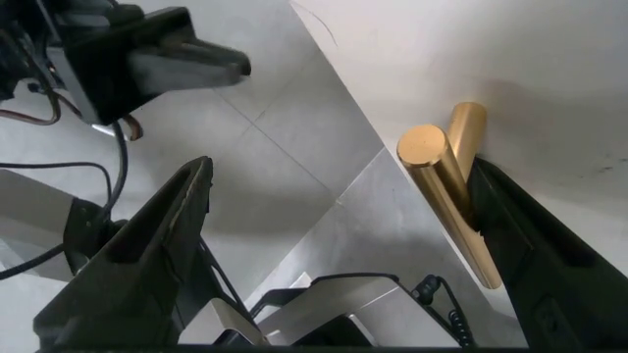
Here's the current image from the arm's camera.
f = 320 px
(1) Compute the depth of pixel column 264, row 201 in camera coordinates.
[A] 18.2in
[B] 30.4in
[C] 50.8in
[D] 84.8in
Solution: [B] 30.4in
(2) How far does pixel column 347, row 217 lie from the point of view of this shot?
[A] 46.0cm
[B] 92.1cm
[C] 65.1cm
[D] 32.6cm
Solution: [B] 92.1cm
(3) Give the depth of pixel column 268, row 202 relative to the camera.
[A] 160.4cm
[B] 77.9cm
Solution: [B] 77.9cm
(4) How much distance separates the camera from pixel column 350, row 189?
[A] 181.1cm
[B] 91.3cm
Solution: [B] 91.3cm
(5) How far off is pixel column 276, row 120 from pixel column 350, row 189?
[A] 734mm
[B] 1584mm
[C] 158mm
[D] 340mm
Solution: [D] 340mm
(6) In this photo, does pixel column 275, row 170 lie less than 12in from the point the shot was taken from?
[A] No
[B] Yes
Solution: [A] No
